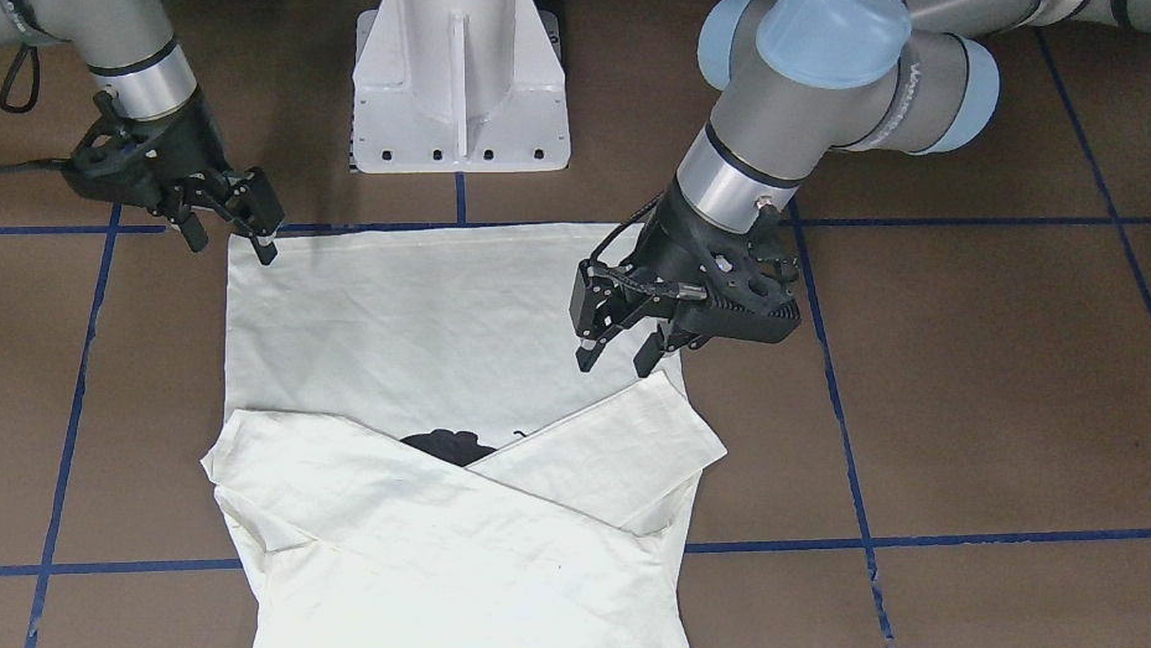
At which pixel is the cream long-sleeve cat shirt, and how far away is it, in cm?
(457, 582), 81.6 cm
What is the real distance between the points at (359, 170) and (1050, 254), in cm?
82.8
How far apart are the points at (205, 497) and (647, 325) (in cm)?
50.2
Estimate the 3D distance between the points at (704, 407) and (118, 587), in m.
0.611
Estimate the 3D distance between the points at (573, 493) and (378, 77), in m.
0.579
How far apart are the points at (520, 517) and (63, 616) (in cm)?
43.4
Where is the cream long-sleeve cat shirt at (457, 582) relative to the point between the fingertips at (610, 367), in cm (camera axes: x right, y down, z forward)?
-13.7, 19.8, 8.8
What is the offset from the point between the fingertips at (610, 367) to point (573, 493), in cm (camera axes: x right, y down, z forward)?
-2.4, 11.5, 13.8
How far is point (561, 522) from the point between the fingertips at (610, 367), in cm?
18.6
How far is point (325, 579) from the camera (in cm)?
80.7
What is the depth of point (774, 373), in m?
0.933
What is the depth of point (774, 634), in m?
0.815
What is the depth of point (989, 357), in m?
0.960
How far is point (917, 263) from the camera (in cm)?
101.0
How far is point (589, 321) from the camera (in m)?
0.657
